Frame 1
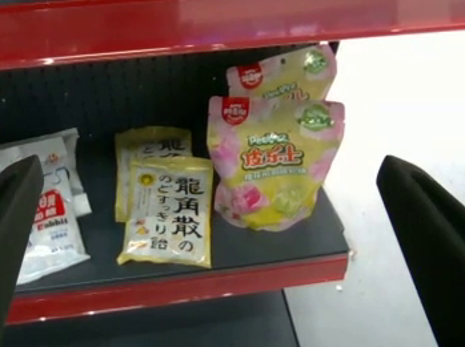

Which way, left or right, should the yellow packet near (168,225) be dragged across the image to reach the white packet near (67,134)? Left.
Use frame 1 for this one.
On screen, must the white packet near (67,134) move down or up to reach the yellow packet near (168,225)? Down.
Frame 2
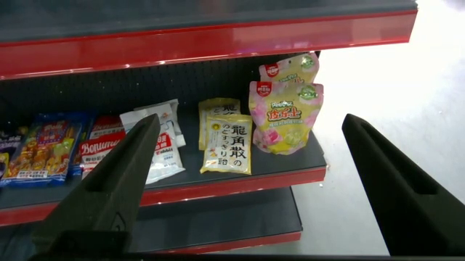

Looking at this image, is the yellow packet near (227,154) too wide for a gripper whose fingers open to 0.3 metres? No.
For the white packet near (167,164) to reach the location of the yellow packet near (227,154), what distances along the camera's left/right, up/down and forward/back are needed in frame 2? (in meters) Right by 0.155 metres, then up by 0.023 metres, then forward by 0.013 metres.
